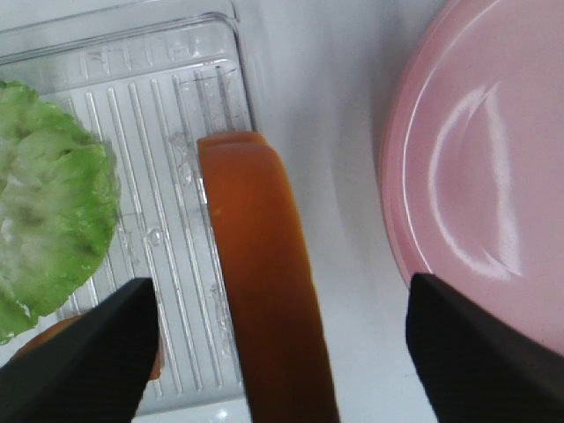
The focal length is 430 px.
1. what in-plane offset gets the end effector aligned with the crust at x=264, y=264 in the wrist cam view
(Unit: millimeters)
3 to the left and 28 up
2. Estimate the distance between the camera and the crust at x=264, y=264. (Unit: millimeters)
87
